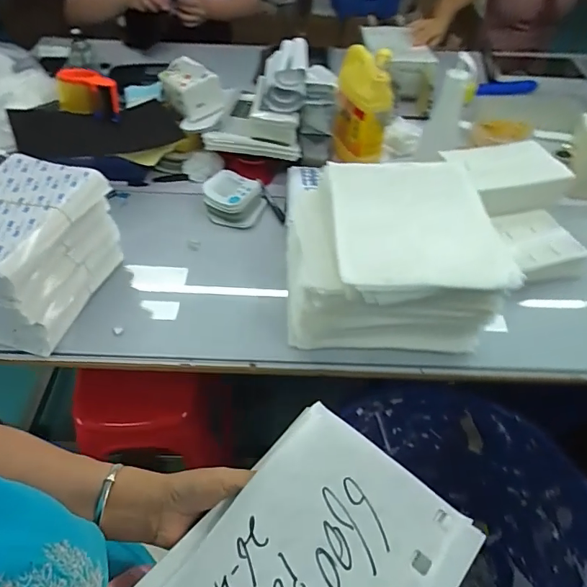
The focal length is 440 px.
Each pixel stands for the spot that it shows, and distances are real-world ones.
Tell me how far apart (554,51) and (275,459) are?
152.5 centimetres

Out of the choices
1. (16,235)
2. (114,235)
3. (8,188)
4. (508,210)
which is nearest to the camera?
(16,235)

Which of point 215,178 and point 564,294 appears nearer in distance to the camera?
point 215,178

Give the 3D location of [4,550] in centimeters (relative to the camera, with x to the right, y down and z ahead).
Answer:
(-15.0, 13.3, 22.0)

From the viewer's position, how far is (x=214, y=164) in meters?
0.905

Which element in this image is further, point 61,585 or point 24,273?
point 24,273

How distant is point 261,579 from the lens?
0.324 meters

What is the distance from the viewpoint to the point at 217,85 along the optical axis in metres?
0.846

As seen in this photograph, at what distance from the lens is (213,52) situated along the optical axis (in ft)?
3.988

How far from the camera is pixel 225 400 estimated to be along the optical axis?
113.8 cm

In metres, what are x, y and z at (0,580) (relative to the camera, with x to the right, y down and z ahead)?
(-0.146, 0.143, 0.210)

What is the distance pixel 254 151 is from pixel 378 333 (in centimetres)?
45.3

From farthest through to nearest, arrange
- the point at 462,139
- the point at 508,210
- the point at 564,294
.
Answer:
the point at 564,294
the point at 462,139
the point at 508,210

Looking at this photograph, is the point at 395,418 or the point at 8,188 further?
the point at 395,418

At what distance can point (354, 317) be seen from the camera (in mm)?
625

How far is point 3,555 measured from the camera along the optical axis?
0.714ft

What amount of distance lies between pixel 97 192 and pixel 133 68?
0.640 metres

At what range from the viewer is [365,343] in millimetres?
679

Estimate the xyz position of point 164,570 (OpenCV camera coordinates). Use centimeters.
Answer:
(-10.3, 22.2, 34.0)

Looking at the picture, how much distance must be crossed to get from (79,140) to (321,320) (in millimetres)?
605

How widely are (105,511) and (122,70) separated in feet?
3.685

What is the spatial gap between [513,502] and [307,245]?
2.331ft

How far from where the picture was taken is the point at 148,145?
33.86 inches
